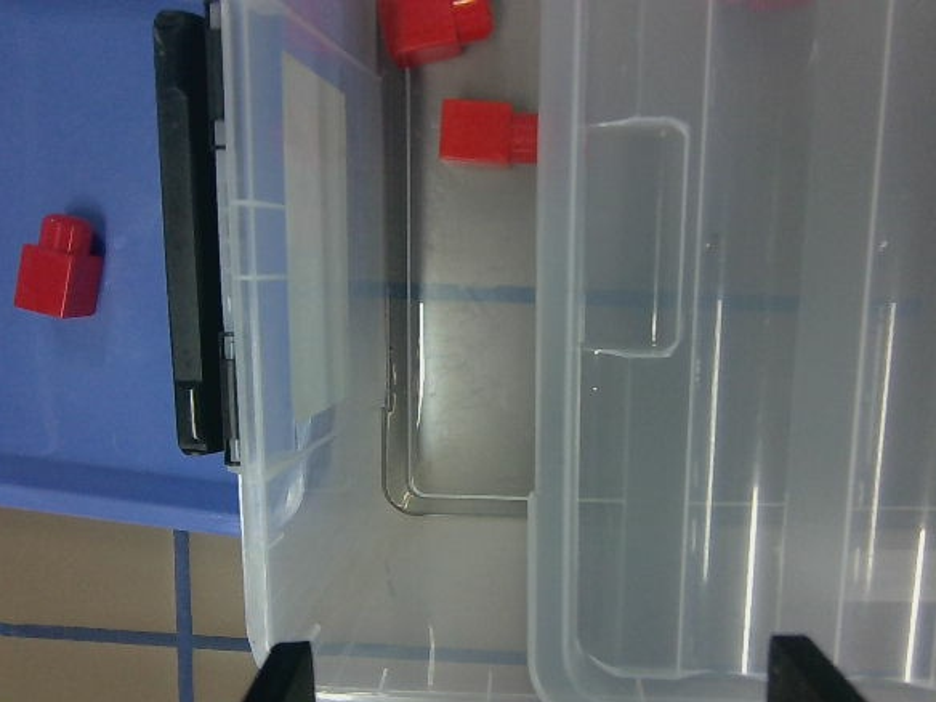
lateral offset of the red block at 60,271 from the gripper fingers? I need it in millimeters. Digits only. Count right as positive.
-256
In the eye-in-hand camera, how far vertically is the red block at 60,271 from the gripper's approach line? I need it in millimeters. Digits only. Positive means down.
-93
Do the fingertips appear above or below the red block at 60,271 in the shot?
below
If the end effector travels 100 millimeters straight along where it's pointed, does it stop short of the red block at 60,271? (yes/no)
yes
